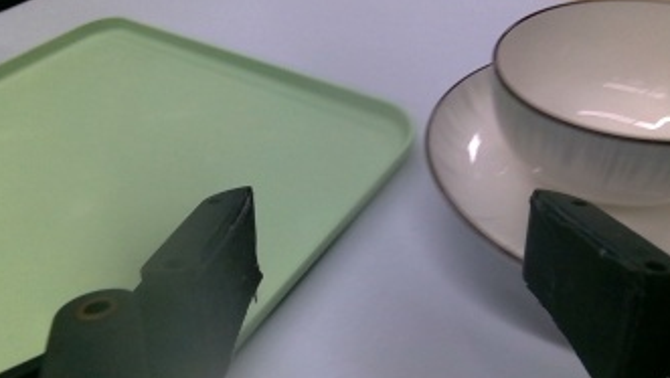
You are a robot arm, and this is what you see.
Question: What's the straight distance from the plate seen at x=460, y=150 over to the tray seen at x=126, y=130 (mm)? Number only.
Answer: 234

Question: Tell me how far into the scene the spot at x=88, y=215 sits, measured from the camera. (Unit: mm) Number only.
Answer: 266

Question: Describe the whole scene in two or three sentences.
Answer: A pale green tray with rounded corners and a raised rim lies on a whitish surface at the left. On the right, a glossy off-white bowl or cup with a dark rim sits on a matching plate or saucer. Two dark gripper fingers reach in from the bottom of the view.

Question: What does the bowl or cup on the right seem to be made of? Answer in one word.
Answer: Ceramic

Question: Work out which of the spot at x=326, y=336 and the spot at x=545, y=255 is closer to the camera.
Answer: spot at x=545, y=255

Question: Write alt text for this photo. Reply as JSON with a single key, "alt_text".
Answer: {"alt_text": "Dark gripper fingers in front of a light green tray and an off-white, dark-rimmed bowl or cup on a matching dish, all on a pale surface."}

